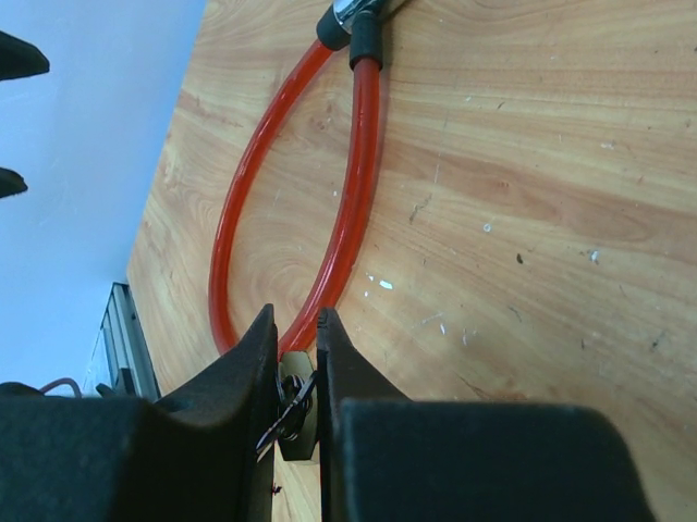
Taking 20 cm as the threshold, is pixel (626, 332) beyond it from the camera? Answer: nope
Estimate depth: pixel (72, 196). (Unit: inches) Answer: Estimated at 24.3 in.
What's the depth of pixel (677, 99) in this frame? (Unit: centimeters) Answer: Depth: 12.9 cm.
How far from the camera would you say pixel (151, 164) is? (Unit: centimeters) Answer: Pixel (151, 164) sits about 65.3 cm away.
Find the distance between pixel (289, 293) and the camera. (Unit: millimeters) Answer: The depth is 271 mm.
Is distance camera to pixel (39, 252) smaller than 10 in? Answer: nope
